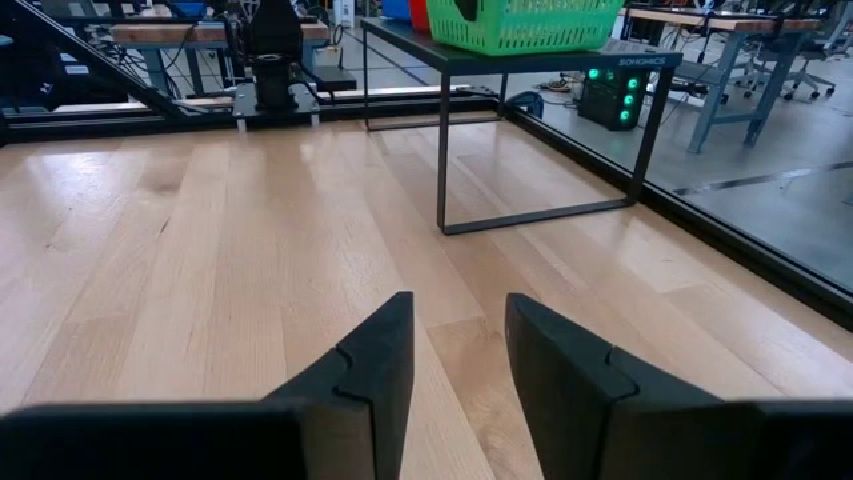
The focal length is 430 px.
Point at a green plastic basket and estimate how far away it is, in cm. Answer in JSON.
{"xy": [520, 27], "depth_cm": 32.9}
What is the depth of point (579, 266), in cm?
37.0
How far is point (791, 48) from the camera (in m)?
2.915
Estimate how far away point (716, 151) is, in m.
3.074
